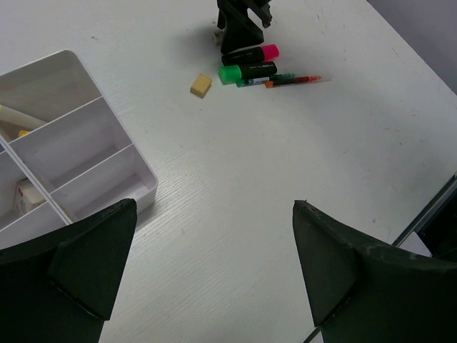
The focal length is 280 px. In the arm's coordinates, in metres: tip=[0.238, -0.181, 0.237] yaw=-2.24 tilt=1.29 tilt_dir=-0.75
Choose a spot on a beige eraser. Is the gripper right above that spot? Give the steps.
Beige eraser: at (202, 83)
Spot straight below the gripper: (172, 254)
Offset right in the image ≈ 0.024 m
Offset up in the image ≈ 0.256 m
Image right, in the arm's axes = (cos(yaw), sin(yaw)) = (cos(-2.24), sin(-2.24)) = (-0.620, -0.784)
Image up, in the arm's axes = (-sin(yaw), cos(yaw)) = (0.784, -0.620)
Move = offset right × image right + offset up × image up = 0.024 × (-0.620, -0.784) + 0.256 × (0.784, -0.620) = (0.186, -0.178) m
Target = tip + move = (0.238, -0.181) + (0.186, -0.178) = (0.424, -0.359) m
Length of the move = √(0.186² + (-0.178)²) = 0.257 m
Lined up (within 0.02 m)? 0.257 ≥ 0.02, so no
